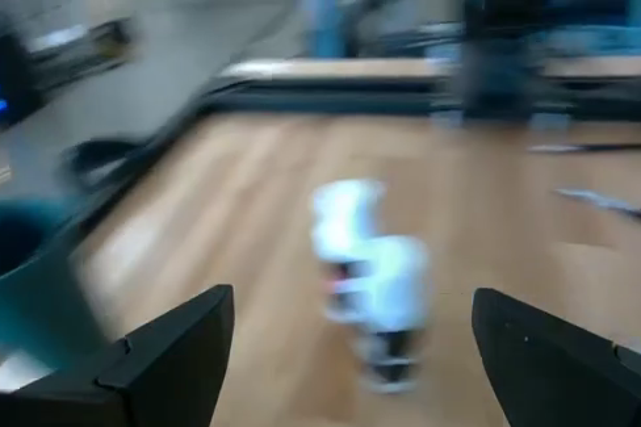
Operator: Sighting down the gripper, is the white cap seen at (x=390, y=300) within 0.03 m of that line?
Robot: No
Operator: what's the forward distance to the white cap seen at (x=390, y=300) from the fingertips along the gripper's pointing direction
Give it in metres. Just the number.
Robot: 0.083
